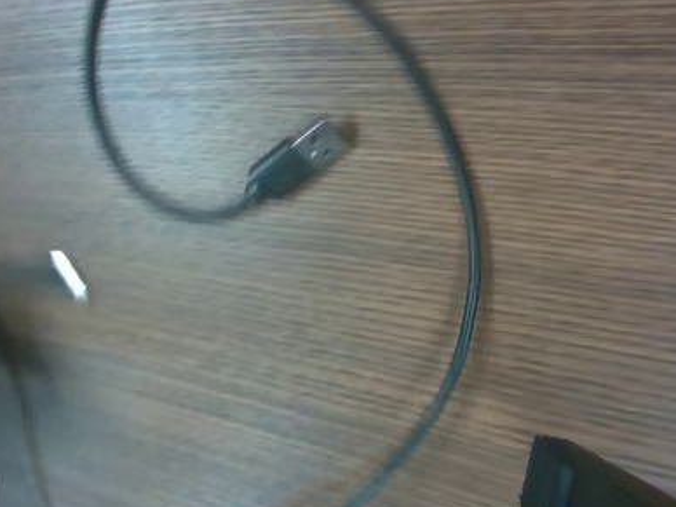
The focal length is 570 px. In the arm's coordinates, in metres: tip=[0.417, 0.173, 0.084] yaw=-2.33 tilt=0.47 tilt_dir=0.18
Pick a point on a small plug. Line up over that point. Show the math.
Small plug: pixel (297, 161)
Spot straight below the gripper: (380, 322)
Gap right in the picture ≈ -0.029 m
Gap up in the picture ≈ 0.051 m
Picture right, in the arm's axes = (cos(yaw), sin(yaw)) = (cos(-2.33), sin(-2.33)) = (-0.688, -0.725)
Picture up, in the arm's axes = (-sin(yaw), cos(yaw)) = (0.725, -0.688)
Move = gap right × picture right + gap up × picture up = -0.029 × (-0.688, -0.725) + 0.051 × (0.725, -0.688) = (0.057, -0.014) m
Target = tip + move = (0.417, 0.173) + (0.057, -0.014) = (0.474, 0.159) m
Length of the move = √(0.057² + (-0.014)²) = 0.059 m
Lined up to begin with (within 0.02 m)? 0.059 ≥ 0.02, so no
